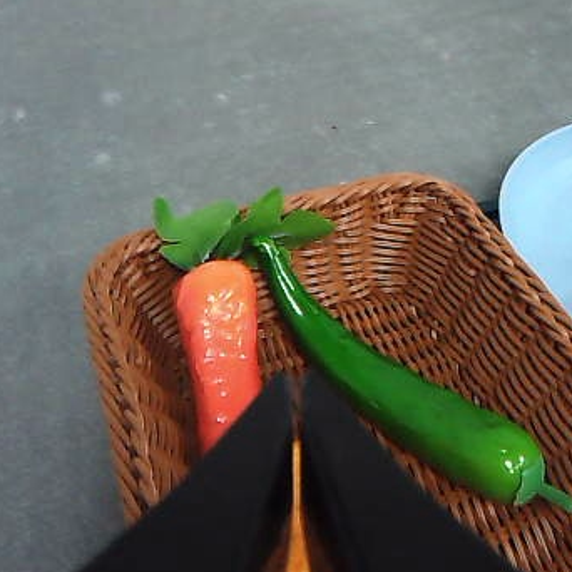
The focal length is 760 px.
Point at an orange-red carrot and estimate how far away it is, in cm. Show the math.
Position in the image: (214, 300)
Opposite edges: (187, 359), (257, 346)
Size in pixels = √((257 - 187)² + (359 - 346)²) = 71 px
Actual size ≈ 3.0 cm
Distance from the camera = focal length · actual size / size in pixels = 760 · 3.0 / 71 = 32.1 cm
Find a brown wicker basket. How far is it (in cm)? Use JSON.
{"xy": [415, 268], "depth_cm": 40.7}
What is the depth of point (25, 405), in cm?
37.3
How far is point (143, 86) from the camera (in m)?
0.582
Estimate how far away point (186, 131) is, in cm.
53.9
